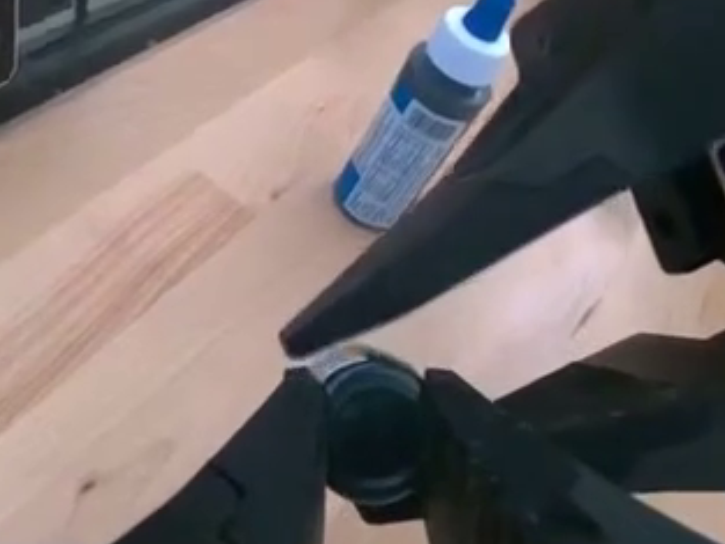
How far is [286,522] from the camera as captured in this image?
0.064 meters

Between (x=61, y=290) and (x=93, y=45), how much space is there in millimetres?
125

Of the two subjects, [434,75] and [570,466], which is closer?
[570,466]

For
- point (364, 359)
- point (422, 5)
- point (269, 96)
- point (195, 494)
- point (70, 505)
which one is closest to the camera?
point (195, 494)

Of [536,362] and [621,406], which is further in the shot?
[536,362]

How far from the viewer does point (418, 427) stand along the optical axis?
0.359ft

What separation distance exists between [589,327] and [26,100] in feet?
0.857

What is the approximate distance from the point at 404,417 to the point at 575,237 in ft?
0.984

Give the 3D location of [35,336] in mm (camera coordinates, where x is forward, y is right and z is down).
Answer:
(236, -106, 21)

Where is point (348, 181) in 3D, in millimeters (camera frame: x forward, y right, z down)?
(319, -6, -38)

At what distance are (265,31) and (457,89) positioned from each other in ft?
0.497

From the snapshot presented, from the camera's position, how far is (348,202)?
322 mm

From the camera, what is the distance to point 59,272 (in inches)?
9.99

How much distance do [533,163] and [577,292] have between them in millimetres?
259

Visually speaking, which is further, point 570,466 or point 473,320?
point 473,320

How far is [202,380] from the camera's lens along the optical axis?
9.92 inches

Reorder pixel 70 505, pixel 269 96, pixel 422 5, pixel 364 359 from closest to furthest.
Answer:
pixel 364 359
pixel 70 505
pixel 269 96
pixel 422 5

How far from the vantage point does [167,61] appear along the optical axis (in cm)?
34.2

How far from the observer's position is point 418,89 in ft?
0.916

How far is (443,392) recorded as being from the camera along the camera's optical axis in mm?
99

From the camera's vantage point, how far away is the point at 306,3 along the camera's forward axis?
420 mm

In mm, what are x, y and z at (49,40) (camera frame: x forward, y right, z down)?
(308, -131, -97)

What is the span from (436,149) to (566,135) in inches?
7.13
